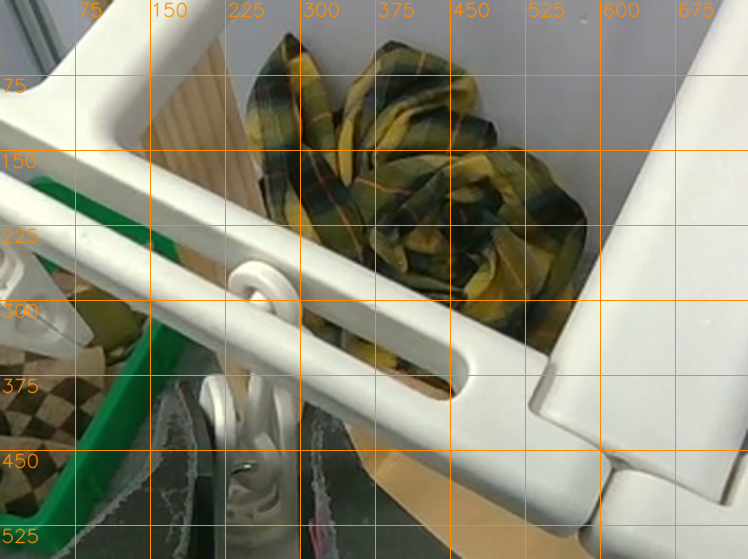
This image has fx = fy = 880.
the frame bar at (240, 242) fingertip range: 1.6 inches.
